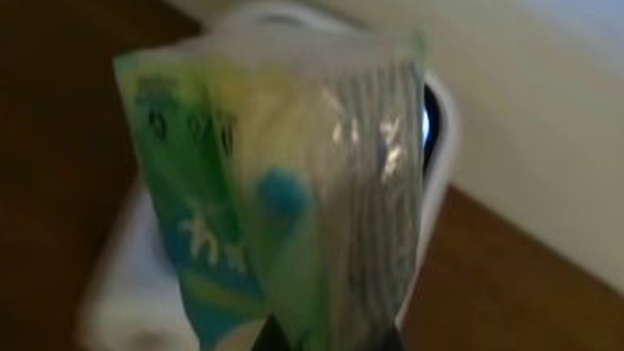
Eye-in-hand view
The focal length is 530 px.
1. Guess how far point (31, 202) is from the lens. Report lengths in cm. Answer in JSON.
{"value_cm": 20.9}
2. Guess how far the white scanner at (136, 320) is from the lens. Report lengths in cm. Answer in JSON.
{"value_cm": 15.8}
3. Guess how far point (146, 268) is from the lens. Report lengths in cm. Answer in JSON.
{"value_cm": 15.3}
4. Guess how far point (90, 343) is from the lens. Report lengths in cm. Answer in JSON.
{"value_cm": 19.9}
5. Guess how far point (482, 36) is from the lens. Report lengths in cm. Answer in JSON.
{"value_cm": 20.2}
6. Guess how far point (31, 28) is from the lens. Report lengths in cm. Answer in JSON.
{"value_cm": 23.4}
